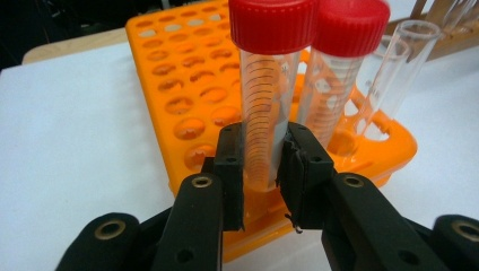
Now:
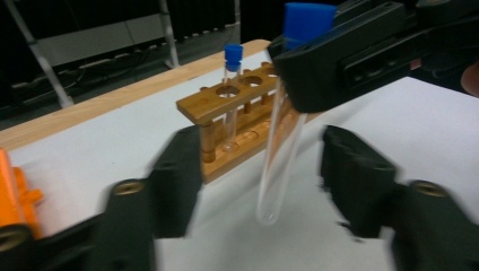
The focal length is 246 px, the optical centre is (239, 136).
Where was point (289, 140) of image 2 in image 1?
moved
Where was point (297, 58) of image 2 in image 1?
moved
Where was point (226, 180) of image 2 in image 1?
[437, 64]
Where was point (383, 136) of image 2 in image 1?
out of view
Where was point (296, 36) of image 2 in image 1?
moved
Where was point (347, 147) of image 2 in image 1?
on the gripper
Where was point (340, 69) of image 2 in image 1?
moved
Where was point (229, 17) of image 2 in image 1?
out of view
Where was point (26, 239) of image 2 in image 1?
on the gripper
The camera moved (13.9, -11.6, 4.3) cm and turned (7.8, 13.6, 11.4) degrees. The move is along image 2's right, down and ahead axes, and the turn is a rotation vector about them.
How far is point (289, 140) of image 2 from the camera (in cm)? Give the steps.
In image 1: it moved, so can't triangulate
Estimated depth ≈ 11.1 cm
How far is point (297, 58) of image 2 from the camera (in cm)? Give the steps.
In image 1: it moved, so can't triangulate
Estimated depth ≈ 8.0 cm
